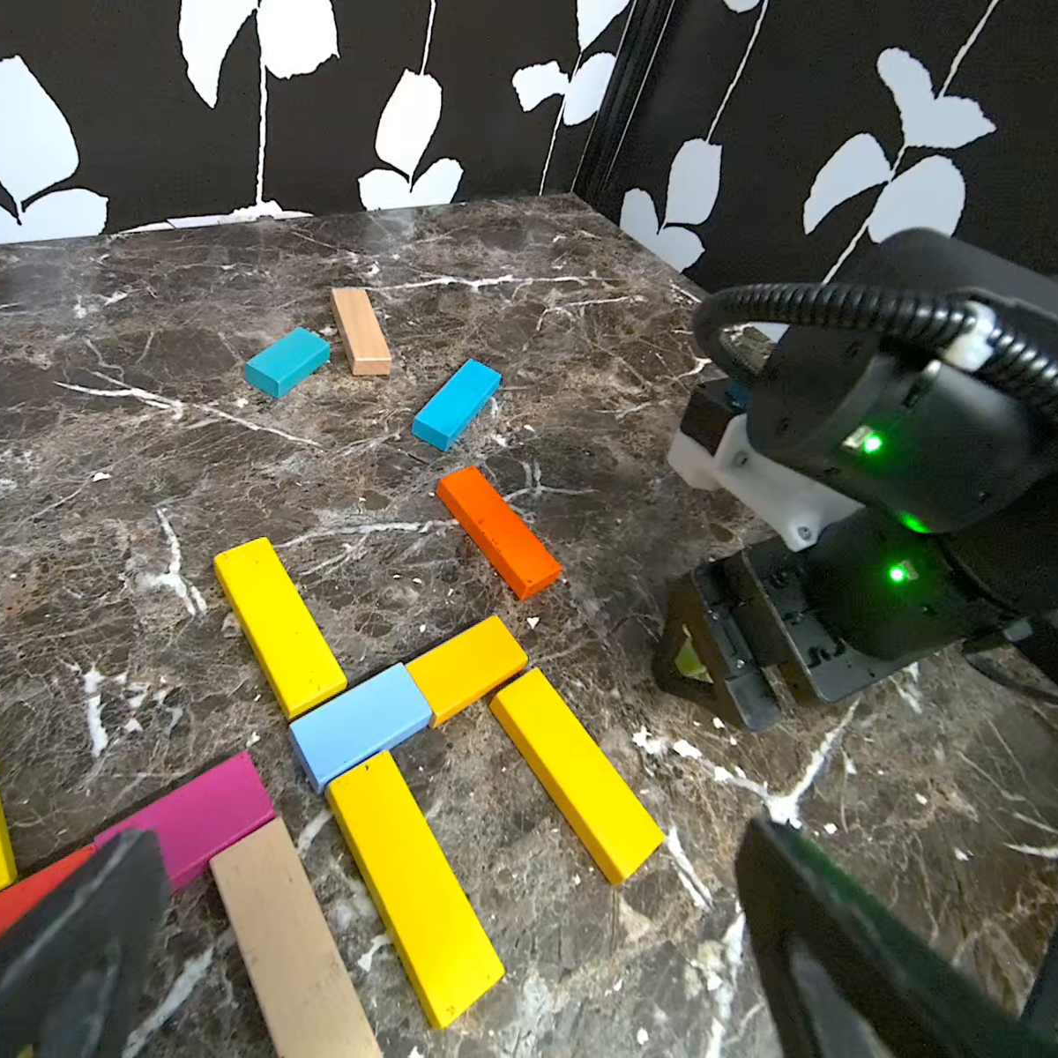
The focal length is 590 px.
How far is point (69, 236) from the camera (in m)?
0.52
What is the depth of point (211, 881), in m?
0.23
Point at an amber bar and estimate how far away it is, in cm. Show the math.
Pixel: (467, 667)
Edges: (424, 694), (516, 641)
Span in the image = √((516 − 424)² + (694 − 641)²) = 106 px
Real span ≈ 5.7 cm
Distance = focal length × real span / span in the image = 590 × 5.7 / 106 = 31.7 cm
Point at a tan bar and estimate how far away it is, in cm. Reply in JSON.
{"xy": [292, 942], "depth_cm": 21.4}
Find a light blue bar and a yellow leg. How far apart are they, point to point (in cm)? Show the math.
Light blue bar: at (361, 724), depth ≈ 26.9 cm
Yellow leg: at (577, 773), depth ≈ 27.7 cm
Gap across the image ≈ 10.3 cm
Depth gap = 27.7 − 26.9 = 0.8 cm
Distance = √(gap across the image² + depth gap²) = √(10.3² + 0.8²) = 10.3 cm
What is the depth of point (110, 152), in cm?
49.9
